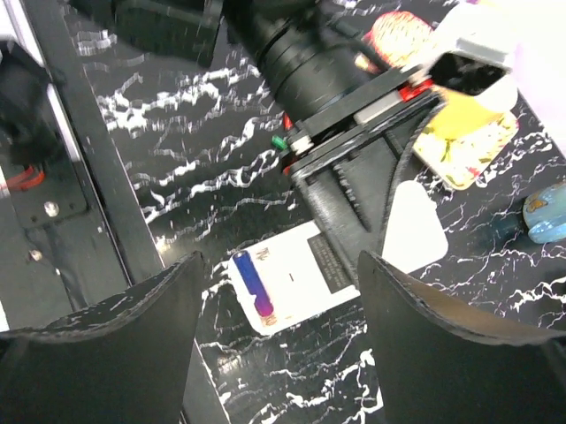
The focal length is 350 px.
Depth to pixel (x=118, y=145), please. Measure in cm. That's 44.4cm.
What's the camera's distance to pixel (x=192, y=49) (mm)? 207mm.
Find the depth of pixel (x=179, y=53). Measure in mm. 210mm from the camera.
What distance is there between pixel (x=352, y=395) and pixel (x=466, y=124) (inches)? Just about 16.2in.
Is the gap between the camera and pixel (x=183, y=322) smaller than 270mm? Yep
